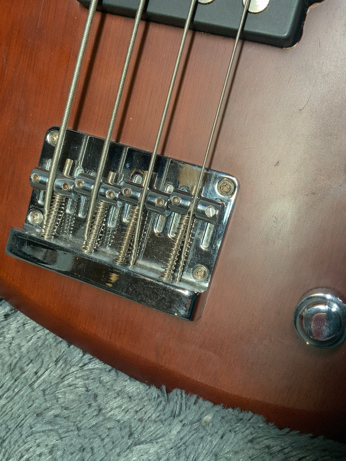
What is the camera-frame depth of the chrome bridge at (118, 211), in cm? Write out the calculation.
Opposite edges: (29, 182), (220, 248)
Physical size across the line of sight ≈ 7.6 cm
Size in pixels = √((220 - 29)² + (248 - 182)²) = 202 px
Focal length ≈ 510 px
Distance = focal length · physical size / size in pixels = 510 · 7.6 / 202 = 19.2 cm
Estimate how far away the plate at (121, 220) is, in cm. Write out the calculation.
Opposite edges: (28, 179), (220, 247)
Physical size across the line of sight ≈ 7.7 cm
Size in pixels = √((220 - 28)² + (247 - 179)²) = 204 px
Distance = focal length · physical size / size in pixels = 510 · 7.7 / 204 = 19.2 cm
